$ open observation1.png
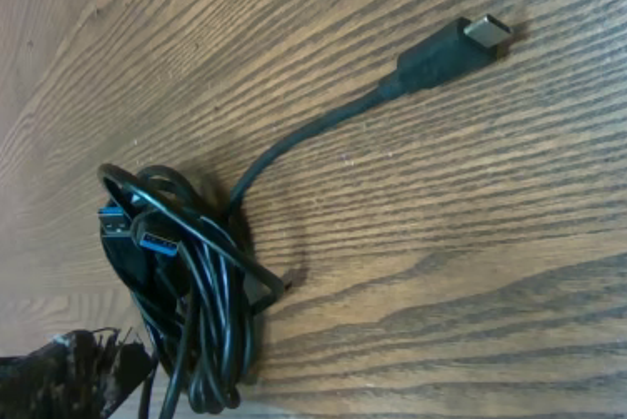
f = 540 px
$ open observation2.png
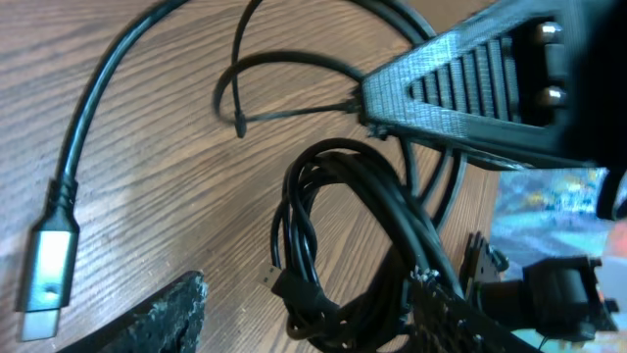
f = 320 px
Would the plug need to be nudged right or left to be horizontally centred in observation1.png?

Left.

